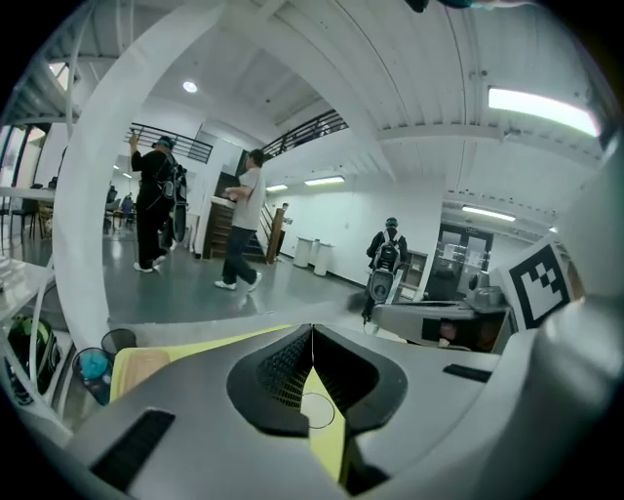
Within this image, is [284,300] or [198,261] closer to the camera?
[284,300]

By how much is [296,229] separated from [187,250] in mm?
2962

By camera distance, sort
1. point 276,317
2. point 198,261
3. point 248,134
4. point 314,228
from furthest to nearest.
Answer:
point 248,134
point 314,228
point 198,261
point 276,317

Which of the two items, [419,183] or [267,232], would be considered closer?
[419,183]

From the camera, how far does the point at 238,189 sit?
134.7 cm

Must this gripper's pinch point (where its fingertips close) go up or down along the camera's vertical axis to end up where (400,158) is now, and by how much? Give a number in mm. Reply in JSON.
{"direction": "up", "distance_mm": 1732}

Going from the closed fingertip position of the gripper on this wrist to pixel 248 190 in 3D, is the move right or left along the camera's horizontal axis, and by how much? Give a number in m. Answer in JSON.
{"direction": "left", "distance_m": 0.638}

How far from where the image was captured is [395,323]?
0.421 feet

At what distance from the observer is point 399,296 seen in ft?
7.46

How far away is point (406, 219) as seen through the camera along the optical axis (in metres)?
2.54

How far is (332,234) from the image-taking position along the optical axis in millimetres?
3650

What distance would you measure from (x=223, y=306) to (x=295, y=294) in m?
0.99

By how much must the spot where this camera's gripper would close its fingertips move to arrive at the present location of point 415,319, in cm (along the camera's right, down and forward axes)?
(8.9, 0.9, 0.3)

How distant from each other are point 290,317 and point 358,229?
96.70 inches

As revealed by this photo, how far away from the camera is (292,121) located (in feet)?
16.41

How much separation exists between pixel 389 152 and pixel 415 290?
236.7 centimetres

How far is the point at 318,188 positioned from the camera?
403.6cm

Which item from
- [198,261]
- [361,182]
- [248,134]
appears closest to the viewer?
[198,261]

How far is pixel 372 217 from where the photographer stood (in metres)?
2.99

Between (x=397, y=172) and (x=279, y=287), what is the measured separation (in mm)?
3046

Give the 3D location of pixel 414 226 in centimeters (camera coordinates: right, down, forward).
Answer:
(196.1, -50.1, 243.9)

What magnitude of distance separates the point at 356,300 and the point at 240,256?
2178 mm

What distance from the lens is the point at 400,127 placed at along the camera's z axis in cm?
147.2

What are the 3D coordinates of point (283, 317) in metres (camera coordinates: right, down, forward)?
(-0.285, 0.665, 1.413)

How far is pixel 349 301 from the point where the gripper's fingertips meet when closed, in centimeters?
259.5

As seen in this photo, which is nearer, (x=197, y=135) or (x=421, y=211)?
(x=421, y=211)

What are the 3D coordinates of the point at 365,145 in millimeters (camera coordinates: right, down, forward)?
(821, -1627, 1892)
